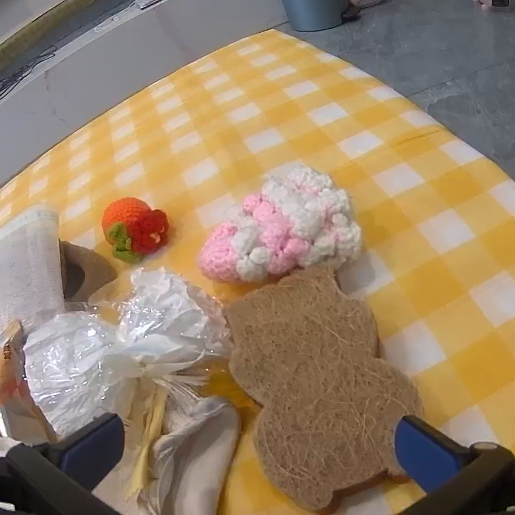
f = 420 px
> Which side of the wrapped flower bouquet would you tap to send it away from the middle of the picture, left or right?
right
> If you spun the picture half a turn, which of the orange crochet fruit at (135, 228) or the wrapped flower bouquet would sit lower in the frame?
the orange crochet fruit
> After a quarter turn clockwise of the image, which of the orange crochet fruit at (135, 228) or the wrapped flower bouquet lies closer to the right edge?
the orange crochet fruit
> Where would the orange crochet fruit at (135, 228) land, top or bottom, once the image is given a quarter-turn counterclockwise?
bottom
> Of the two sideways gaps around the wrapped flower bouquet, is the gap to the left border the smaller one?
yes
